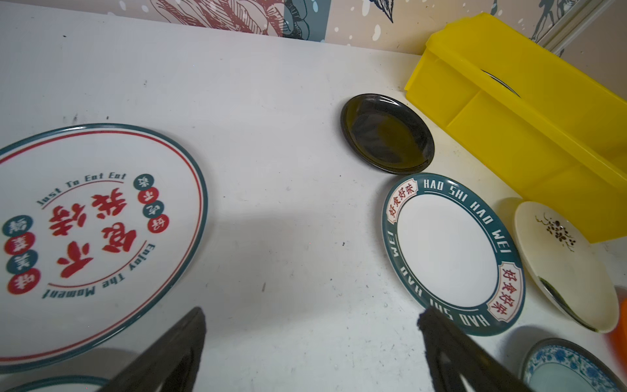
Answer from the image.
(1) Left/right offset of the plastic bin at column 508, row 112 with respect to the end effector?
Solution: Around 27.4 centimetres to the right.
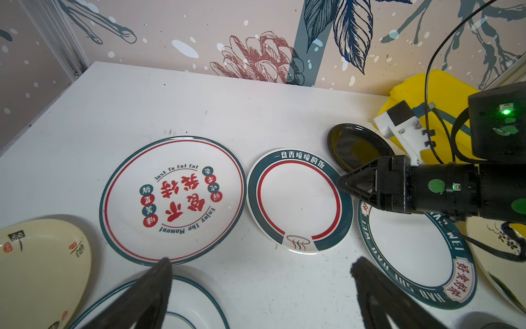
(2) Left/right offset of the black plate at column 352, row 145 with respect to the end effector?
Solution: Around 21.0 centimetres to the right.
